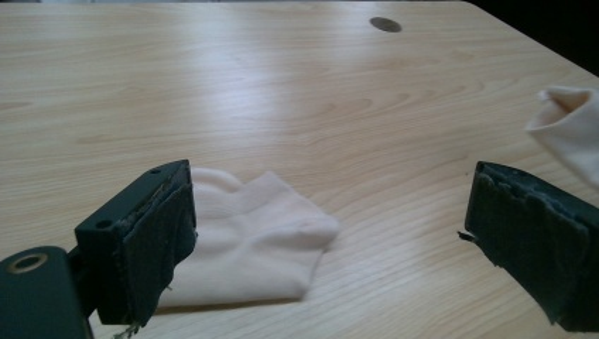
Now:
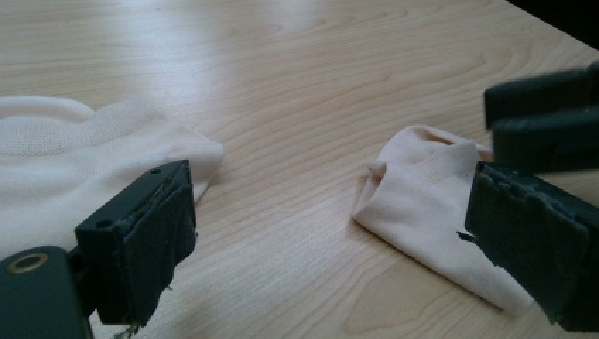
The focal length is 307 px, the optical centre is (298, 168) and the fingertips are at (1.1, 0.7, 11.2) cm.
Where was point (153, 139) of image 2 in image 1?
[282, 208]
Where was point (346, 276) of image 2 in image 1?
out of view
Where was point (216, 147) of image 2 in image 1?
[333, 223]
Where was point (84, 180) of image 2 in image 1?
[240, 241]
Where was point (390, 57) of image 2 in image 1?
[468, 134]
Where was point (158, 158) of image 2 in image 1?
[292, 229]
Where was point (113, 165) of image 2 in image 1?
[259, 231]
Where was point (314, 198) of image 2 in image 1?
[404, 270]
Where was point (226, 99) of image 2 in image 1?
[331, 173]
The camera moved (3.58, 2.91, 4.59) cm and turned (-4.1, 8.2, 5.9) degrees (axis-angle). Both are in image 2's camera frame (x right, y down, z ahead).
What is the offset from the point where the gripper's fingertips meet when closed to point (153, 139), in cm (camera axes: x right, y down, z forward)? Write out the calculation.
Same point in image 1: (282, 208)
Lens distortion: small
Corrected for the turn = (282, 208) rotated by (4.1, -8.2, -5.9) degrees = (241, 190)
Parallax in x = 241 - 153 = 88 px
Pixels from centre = 241 - 298 = -57 px
Depth = (focal length * move right - pixels from centre * move ahead) / parallax = (307 * 3.58 - (-57) * 4.59) / 88 = (1099.06 - (-261.63)) / 88 = 1360.69 / 88 = 15.5 cm
Right of the camera = (x - centre x) * depth / focal length = (153 - 298) * 15.5 / 307 = -7.3 cm
Down from the camera = (y - centre y) * depth / focal length = (139 - 168) * 15.5 / 307 = -1.5 cm
From the fingertips = (right, down, depth) - fingertips = (-7.3, -1.5, 15.5) - (1.1, 0.7, 11.2) = (-8.4, -2.2, 4.3) cm
Is that point where the fingertips would close? no
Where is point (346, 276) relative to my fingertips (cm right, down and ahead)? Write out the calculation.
Same point in image 1: out of view, so can't triangulate
Depth by eye ≈ 13.3 cm
Right of the camera = (x - centre x) * depth / focal length = (346 - 298) * 13.3 / 307 = 2.1 cm
Down from the camera = (y - centre y) * depth / focal length = (276 - 168) * 13.3 / 307 = 4.7 cm
From the fingertips = (right, down, depth) - fingertips = (2.1, 4.7, 13.3) - (1.1, 0.7, 11.2) = (1.0, 4.0, 2.1) cm
Is that point where the fingertips would close? no
